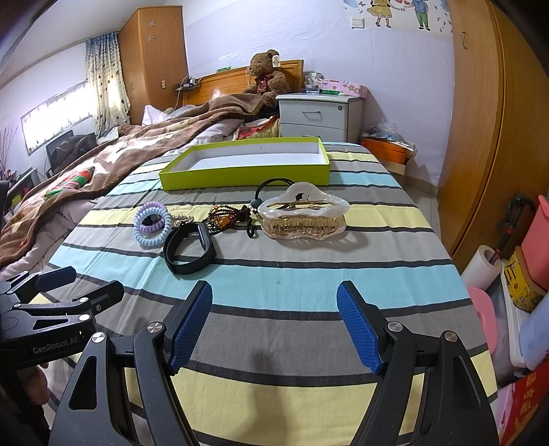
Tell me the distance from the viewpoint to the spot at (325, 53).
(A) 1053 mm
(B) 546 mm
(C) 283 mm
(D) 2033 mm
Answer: A
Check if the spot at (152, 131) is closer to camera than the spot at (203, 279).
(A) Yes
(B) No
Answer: B
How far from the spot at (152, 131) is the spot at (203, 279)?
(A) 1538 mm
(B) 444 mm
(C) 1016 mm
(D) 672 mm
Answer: A
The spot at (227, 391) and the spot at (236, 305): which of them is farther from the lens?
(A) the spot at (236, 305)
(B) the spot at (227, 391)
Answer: A
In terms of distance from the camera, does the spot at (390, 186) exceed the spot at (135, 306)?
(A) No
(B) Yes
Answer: B
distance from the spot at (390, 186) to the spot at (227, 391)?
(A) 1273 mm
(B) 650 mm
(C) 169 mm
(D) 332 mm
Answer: D
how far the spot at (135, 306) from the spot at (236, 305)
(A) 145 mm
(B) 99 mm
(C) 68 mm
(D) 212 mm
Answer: B
